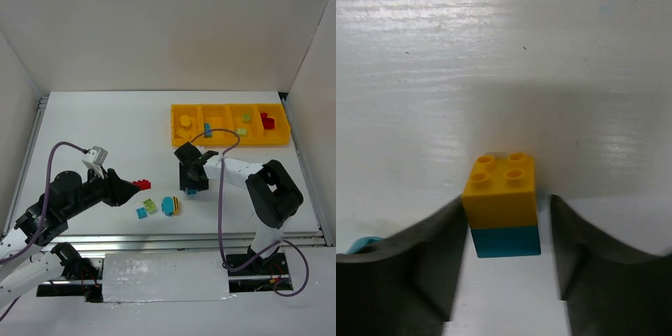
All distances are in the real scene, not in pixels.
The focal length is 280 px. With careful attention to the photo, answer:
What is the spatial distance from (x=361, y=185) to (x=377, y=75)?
0.065 m

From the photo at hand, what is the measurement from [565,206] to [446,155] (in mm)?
66

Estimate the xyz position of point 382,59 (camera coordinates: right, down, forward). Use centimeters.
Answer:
(-5.3, -4.8, 12.2)

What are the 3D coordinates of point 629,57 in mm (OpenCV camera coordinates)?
(53, -46, 111)

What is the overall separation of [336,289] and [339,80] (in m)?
0.111

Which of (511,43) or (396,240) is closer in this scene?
(396,240)

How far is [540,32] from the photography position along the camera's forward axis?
110mm

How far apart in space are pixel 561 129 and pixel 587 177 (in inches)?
1.23

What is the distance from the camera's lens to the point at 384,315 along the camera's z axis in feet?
0.207

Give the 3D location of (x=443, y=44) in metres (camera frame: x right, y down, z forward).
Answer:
(-0.025, -0.052, 0.116)

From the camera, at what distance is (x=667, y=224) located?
0.152 metres

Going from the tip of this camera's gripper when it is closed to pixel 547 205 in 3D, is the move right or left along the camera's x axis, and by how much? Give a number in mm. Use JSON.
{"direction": "right", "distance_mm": 21}

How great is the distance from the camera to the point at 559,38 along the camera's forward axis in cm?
11.1

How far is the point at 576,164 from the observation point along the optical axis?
5.46 inches

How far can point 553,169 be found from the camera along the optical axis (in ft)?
0.463

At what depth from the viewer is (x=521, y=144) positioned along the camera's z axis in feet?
0.446

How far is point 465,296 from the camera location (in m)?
0.201

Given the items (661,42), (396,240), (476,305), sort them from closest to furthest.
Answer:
(396,240), (661,42), (476,305)

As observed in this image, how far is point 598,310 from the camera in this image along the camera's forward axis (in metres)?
0.061

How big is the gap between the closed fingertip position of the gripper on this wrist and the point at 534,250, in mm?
31

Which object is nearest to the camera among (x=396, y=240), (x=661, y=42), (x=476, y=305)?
(x=396, y=240)

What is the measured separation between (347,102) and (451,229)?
0.081m

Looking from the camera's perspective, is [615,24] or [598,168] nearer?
[615,24]

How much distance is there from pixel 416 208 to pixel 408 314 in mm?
96

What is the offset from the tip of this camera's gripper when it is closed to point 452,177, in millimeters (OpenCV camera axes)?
(-30, -13, 0)

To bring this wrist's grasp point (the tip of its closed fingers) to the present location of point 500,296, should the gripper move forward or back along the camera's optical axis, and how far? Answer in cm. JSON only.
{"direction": "forward", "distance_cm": 4.8}
